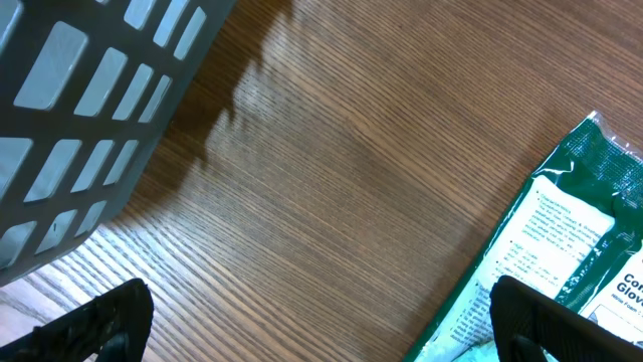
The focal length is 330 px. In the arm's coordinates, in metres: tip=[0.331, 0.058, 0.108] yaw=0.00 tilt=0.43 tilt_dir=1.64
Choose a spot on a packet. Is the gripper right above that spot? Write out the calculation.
Packet: at (564, 244)
Where the gripper would land: (327, 228)
Error right in the picture ≈ 0.143 m
Error up in the picture ≈ -0.006 m
Picture right, in the arm's axes = (cos(yaw), sin(yaw)) = (cos(0.00), sin(0.00)) = (1.000, 0.000)
Picture up, in the arm's axes = (-sin(yaw), cos(yaw)) = (0.000, 1.000)
Move = error right · picture right + error up · picture up = 0.143 · (1.000, 0.000) + (-0.006) · (0.000, 1.000) = (0.143, -0.006) m
New position = tip + move = (0.331, 0.058) + (0.143, -0.006) = (0.474, 0.052) m
Distance to move = √(0.143² + (-0.006)²) = 0.143 m
Lined up (within 0.02 m)? 0.143 ≥ 0.02, so no
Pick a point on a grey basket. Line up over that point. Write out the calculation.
Grey basket: at (101, 56)
Where the gripper would land: (327, 228)
Error right in the picture ≈ -0.086 m
Error up in the picture ≈ 0.080 m
Picture right, in the arm's axes = (cos(yaw), sin(yaw)) = (cos(0.00), sin(0.00)) = (1.000, 0.000)
Picture up, in the arm's axes = (-sin(yaw), cos(yaw)) = (0.000, 1.000)
Move = error right · picture right + error up · picture up = -0.086 · (1.000, 0.000) + 0.080 · (0.000, 1.000) = (-0.086, 0.080) m
New position = tip + move = (0.331, 0.058) + (-0.086, 0.080) = (0.245, 0.138) m
Distance to move = √((-0.086)² + 0.080²) = 0.117 m
Lined up already (within 0.02 m)? 0.117 ≥ 0.02, so no
